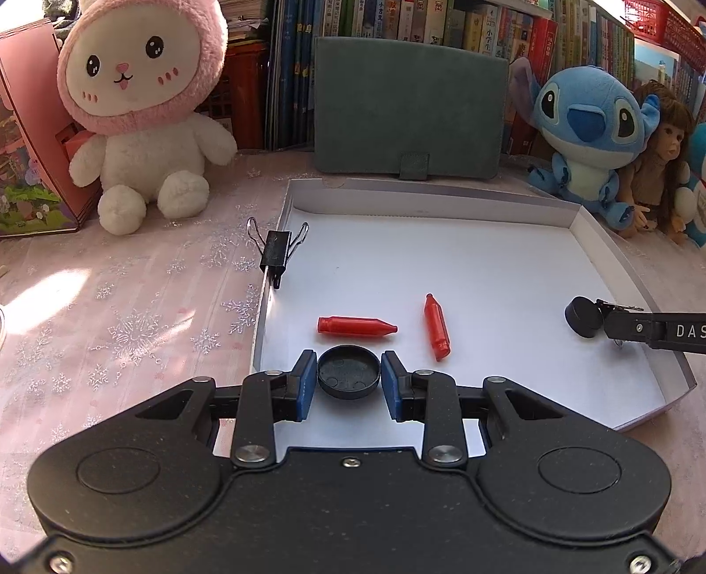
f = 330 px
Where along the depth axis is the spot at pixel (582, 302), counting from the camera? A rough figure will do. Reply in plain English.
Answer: The spot at pixel (582, 302) sits 211 mm from the camera.
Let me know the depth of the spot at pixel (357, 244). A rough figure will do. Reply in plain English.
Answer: The camera sees the spot at pixel (357, 244) at a depth of 253 mm.
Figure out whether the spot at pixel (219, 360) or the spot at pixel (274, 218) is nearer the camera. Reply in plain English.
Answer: Checking the spot at pixel (274, 218) against the spot at pixel (219, 360), the one with less depth is the spot at pixel (219, 360).
